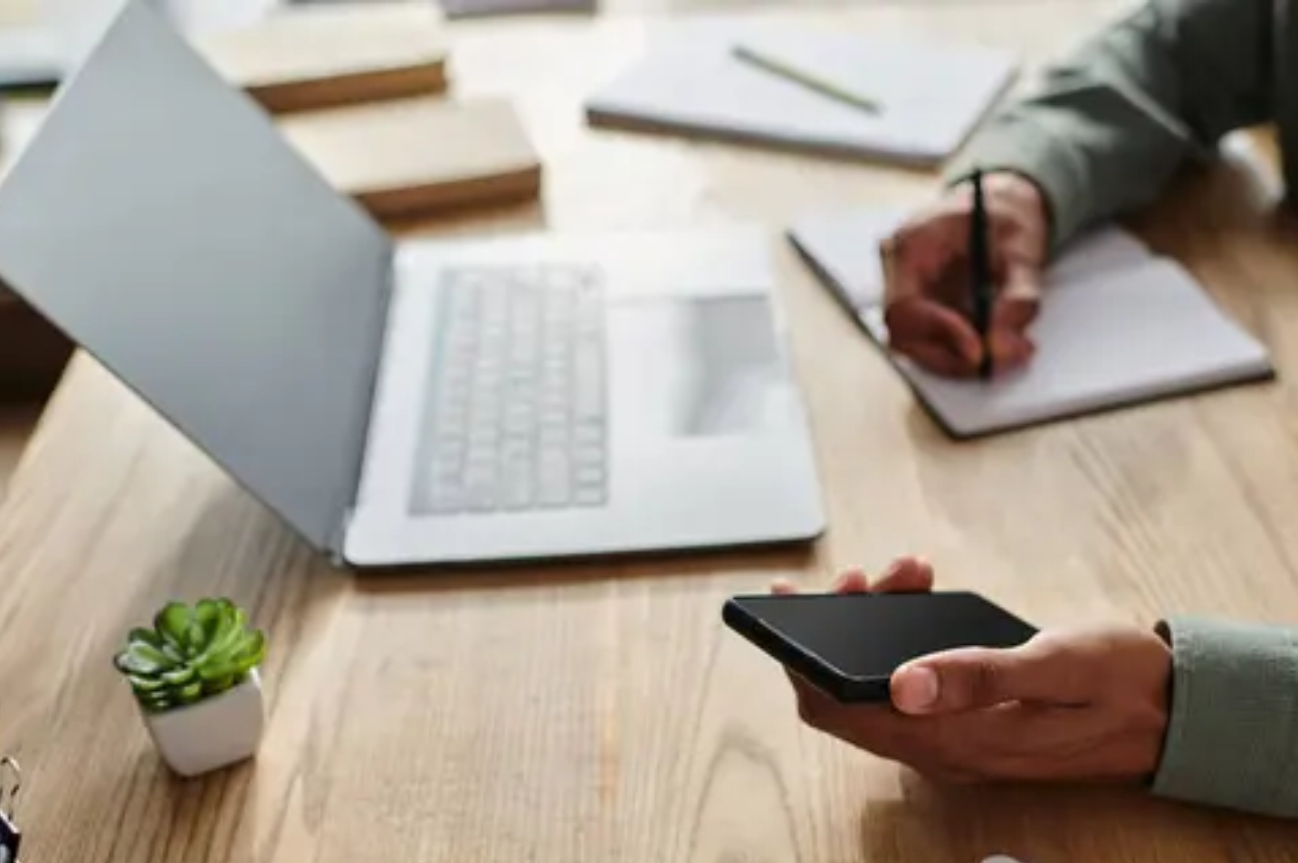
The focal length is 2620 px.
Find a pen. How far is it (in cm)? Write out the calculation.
Pixel: (981, 272)
Edges: (976, 172), (984, 378)
Apparent span = sqrt((984 - 976)**2 + (378 - 172)**2) = 206 px
Actual span ~ 12.2 cm
Distance from the camera = focal length * actual span / apparent span = 2620 * 12.2 / 206 = 155.2 cm
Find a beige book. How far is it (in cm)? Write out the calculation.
Pixel: (419, 153)
Edges: (291, 142), (539, 161)
Apparent span = sqrt((539 - 291)**2 + (161 - 142)**2) = 249 px
Actual span ~ 16.6 cm
Distance from the camera = focal length * actual span / apparent span = 2620 * 16.6 / 249 = 174.7 cm
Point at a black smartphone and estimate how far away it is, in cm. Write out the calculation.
Pixel: (867, 633)
Edges: (729, 625), (1035, 630)
Apparent span = sqrt((1035 - 729)**2 + (630 - 625)**2) = 306 px
Actual span ~ 14.6 cm
Distance from the camera = focal length * actual span / apparent span = 2620 * 14.6 / 306 = 125.0 cm
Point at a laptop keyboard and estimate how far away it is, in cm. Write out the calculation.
Pixel: (517, 394)
Edges: (498, 511), (536, 267)
Apparent span = sqrt((536 - 498)**2 + (511 - 267)**2) = 247 px
Actual span ~ 14.3 cm
Distance from the camera = focal length * actual span / apparent span = 2620 * 14.3 / 247 = 151.7 cm
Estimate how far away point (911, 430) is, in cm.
148.7
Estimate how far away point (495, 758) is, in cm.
128.9
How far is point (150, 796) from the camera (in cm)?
128.2
